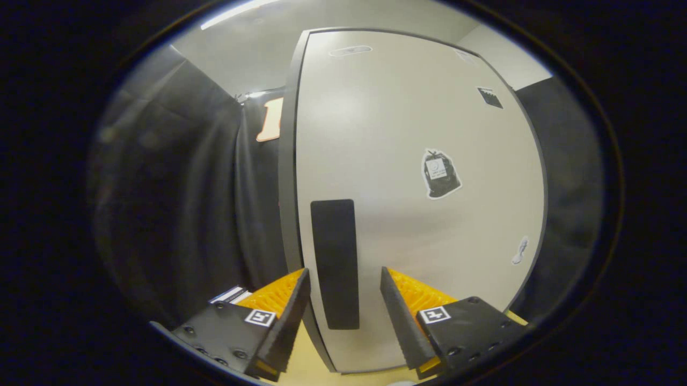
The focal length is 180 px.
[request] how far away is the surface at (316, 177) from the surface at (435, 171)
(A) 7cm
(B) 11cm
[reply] B
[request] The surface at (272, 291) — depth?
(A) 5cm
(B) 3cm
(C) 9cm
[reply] C
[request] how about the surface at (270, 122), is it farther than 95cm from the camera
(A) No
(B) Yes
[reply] A
